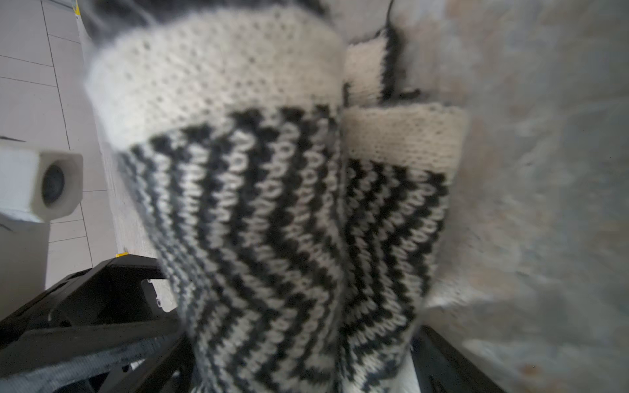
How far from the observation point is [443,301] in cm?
9.3

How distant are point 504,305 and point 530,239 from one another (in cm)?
2.4

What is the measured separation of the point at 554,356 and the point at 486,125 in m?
0.075

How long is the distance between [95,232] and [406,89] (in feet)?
2.497

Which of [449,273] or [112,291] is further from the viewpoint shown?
[112,291]

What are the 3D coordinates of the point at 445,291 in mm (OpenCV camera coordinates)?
(54, 37, 92)

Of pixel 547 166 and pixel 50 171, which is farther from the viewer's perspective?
pixel 50 171

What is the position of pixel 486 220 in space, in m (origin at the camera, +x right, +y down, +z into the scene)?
(0.062, 0.008, 0.081)

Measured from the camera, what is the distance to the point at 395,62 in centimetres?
9.4

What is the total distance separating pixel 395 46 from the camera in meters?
0.093

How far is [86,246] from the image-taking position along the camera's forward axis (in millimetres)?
528

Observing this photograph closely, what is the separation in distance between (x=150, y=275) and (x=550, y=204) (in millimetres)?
238

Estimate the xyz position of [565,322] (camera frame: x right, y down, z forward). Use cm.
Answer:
(7.9, 3.7, 7.1)

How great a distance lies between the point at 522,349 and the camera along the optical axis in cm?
7.9

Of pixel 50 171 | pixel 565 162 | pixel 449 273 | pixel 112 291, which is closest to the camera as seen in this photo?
pixel 565 162

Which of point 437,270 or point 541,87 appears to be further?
point 437,270

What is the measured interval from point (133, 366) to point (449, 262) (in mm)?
189

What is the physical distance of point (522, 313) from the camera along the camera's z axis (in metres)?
0.078

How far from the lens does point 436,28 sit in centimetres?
8.5

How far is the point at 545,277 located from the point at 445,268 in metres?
0.028

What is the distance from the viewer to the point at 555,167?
7.0cm

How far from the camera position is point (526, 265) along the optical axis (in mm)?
76

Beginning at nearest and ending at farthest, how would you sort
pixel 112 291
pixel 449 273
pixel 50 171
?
1. pixel 449 273
2. pixel 50 171
3. pixel 112 291
